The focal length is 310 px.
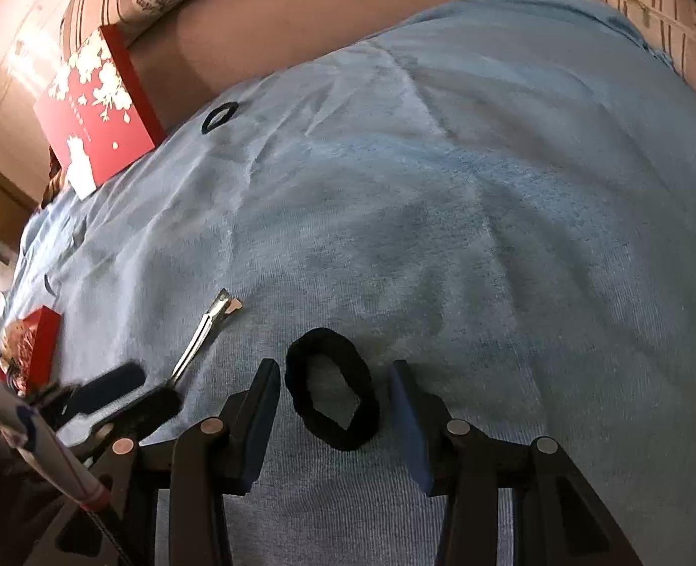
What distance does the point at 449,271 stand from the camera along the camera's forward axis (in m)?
0.132

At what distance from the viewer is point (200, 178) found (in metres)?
0.231

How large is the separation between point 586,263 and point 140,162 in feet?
1.616

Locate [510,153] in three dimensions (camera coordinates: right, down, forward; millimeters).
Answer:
(88, -70, 140)

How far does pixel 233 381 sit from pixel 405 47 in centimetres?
32.4

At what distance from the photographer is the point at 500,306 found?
0.117 metres

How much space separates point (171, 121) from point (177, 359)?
0.446 meters

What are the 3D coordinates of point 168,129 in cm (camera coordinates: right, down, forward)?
(-27.1, -23.6, 37.1)

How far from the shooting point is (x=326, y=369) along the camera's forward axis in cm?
13.4

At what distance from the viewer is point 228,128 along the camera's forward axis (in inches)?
10.25

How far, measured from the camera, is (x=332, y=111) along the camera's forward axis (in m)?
0.218

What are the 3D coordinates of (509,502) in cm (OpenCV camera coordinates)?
(6.2, 8.1, 8.2)

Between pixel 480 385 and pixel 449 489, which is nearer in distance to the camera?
pixel 449 489

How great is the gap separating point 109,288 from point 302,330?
0.216 m

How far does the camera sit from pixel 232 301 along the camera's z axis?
166 millimetres

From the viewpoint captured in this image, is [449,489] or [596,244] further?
[596,244]

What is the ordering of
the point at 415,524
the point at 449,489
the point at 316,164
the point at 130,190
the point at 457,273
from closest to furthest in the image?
the point at 449,489
the point at 415,524
the point at 457,273
the point at 316,164
the point at 130,190

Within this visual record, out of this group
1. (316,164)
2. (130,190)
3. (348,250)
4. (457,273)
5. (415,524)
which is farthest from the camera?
(130,190)

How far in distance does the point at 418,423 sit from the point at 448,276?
72mm

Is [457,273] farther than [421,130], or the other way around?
[421,130]

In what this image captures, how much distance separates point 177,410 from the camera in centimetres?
13.5

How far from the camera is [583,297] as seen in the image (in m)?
0.103

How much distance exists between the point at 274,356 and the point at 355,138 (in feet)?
0.480
